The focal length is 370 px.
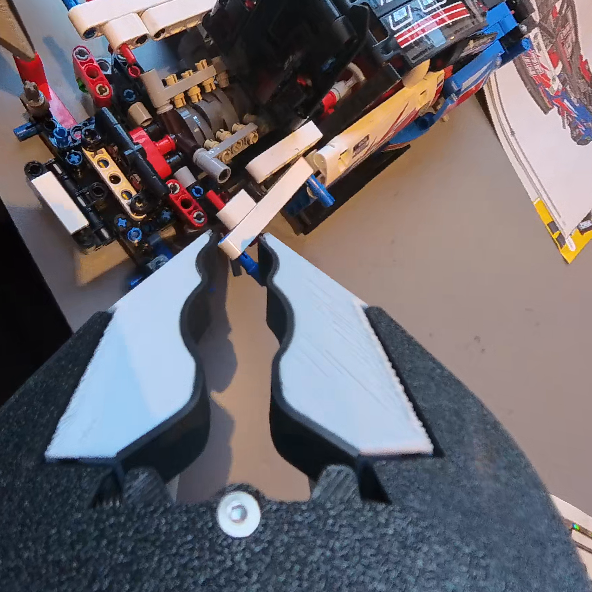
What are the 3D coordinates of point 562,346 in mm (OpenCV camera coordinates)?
(187, 34, 306)

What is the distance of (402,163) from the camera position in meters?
0.247

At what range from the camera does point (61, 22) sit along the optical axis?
0.502 ft

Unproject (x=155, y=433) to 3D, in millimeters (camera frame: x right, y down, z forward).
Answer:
(-25, 24, 64)

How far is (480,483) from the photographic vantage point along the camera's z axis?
0.218 ft

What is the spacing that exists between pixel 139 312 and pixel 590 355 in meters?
0.345

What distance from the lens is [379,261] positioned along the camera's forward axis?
233 millimetres

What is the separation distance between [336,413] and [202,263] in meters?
0.063

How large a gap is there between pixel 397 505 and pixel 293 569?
20mm

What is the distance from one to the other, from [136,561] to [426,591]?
35 mm

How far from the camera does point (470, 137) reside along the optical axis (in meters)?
0.280

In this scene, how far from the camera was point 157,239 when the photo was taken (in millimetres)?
149

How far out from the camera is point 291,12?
0.395ft

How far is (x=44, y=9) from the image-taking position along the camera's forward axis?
5.90 inches

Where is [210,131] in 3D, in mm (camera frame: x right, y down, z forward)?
(-38, -72, 154)

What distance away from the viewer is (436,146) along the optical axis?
0.263 m
